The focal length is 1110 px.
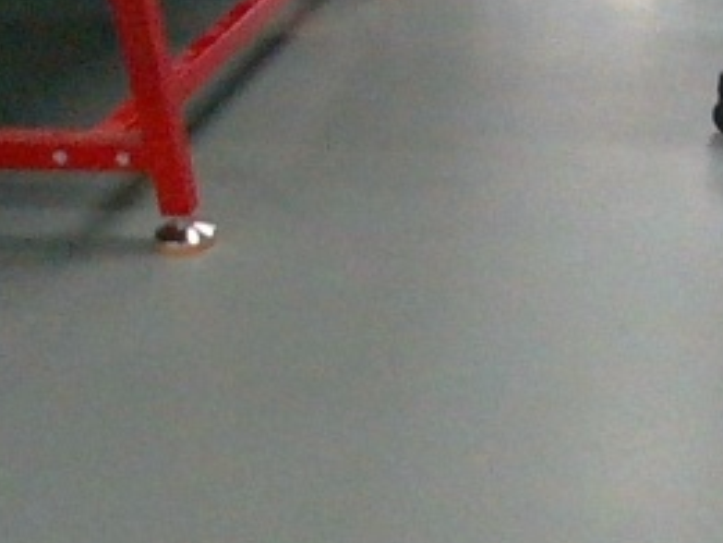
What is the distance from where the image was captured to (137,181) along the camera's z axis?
1.730 m

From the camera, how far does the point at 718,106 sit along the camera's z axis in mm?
1757

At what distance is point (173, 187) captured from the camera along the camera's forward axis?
1477mm

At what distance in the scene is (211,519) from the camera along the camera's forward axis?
1006 millimetres

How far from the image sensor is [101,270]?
146.8 centimetres
